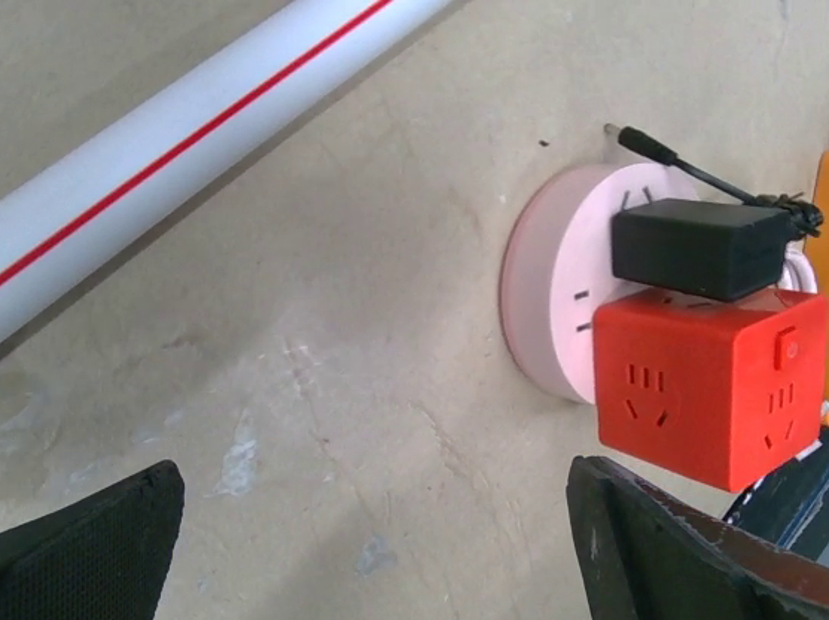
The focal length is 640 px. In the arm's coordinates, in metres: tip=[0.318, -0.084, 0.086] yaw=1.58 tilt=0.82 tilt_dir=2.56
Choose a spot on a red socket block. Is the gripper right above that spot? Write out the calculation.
Red socket block: pixel (709, 367)
Where the gripper would land: (272, 396)
Error right in the picture ≈ 0.121 m
Error up in the picture ≈ 0.011 m
Picture right, in the arm's axes = (cos(yaw), sin(yaw)) = (cos(1.58), sin(1.58)) = (-0.009, 1.000)
Picture up, in the arm's axes = (-sin(yaw), cos(yaw)) = (-1.000, -0.009)
Move = error right * picture right + error up * picture up = 0.121 * (-0.009, 1.000) + 0.011 * (-1.000, -0.009) = (-0.012, 0.121) m
Target = tip + move = (0.318, -0.084) + (-0.012, 0.121) = (0.306, 0.037) m
Distance to move = sqrt((-0.012)^2 + 0.121^2) = 0.122 m
Lined up (within 0.02 m)? 0.122 >= 0.02, so no
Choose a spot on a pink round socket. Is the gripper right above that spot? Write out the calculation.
Pink round socket: pixel (560, 283)
Where the gripper would land: (272, 396)
Error right in the picture ≈ 0.099 m
Error up in the picture ≈ 0.036 m
Picture right, in the arm's axes = (cos(yaw), sin(yaw)) = (cos(1.58), sin(1.58)) = (-0.009, 1.000)
Picture up, in the arm's axes = (-sin(yaw), cos(yaw)) = (-1.000, -0.009)
Move = error right * picture right + error up * picture up = 0.099 * (-0.009, 1.000) + 0.036 * (-1.000, -0.009) = (-0.037, 0.099) m
Target = tip + move = (0.318, -0.084) + (-0.037, 0.099) = (0.281, 0.015) m
Distance to move = sqrt((-0.037)^2 + 0.099^2) = 0.106 m
Lined up (within 0.02 m)? 0.106 >= 0.02, so no
